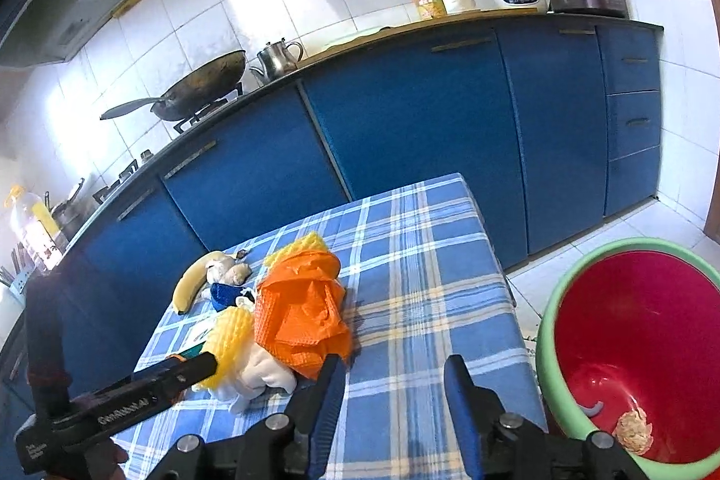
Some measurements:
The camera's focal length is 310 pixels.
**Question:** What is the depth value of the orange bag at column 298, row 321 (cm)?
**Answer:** Somewhere near 23.4 centimetres.

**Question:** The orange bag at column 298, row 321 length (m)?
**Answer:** 0.100 metres end to end.

